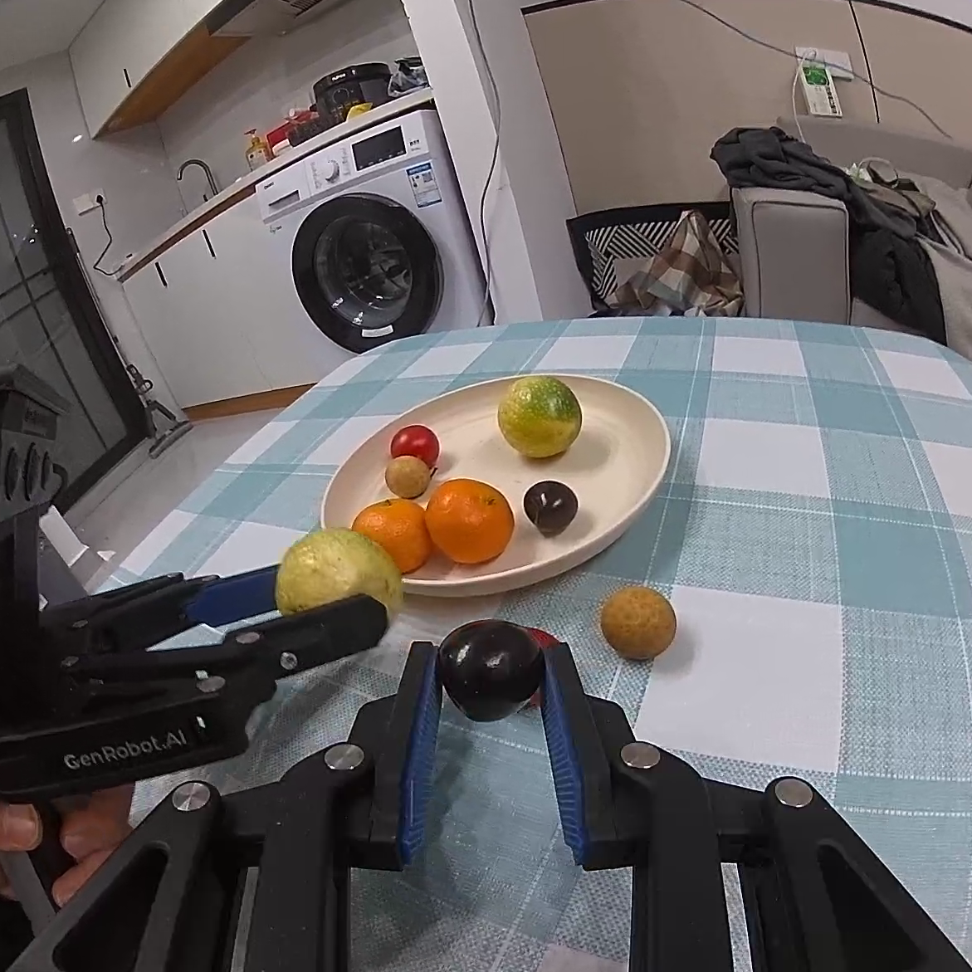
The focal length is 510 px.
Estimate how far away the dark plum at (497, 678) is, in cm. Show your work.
True size ≈ 2.3 cm
Edge pixels: (469, 623), (514, 712)
Size in pixels = √((514 − 469)² + (712 − 623)²) = 100 px
Depth = focal length × true size ÷ size in pixels = 510 × 2.3 ÷ 100 = 11.7 cm
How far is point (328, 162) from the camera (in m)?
1.035
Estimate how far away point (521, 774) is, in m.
0.163
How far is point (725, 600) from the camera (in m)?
0.195
